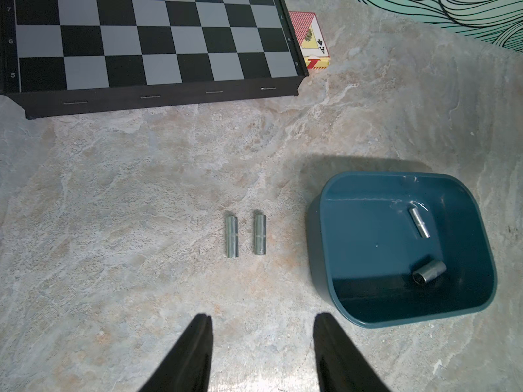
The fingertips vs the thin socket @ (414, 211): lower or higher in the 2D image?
Lower.

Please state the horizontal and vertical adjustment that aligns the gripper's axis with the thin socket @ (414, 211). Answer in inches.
Right: 9.1 in / down: 3.2 in.

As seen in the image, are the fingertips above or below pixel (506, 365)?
Above.

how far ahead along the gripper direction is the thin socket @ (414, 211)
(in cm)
23.1 cm.

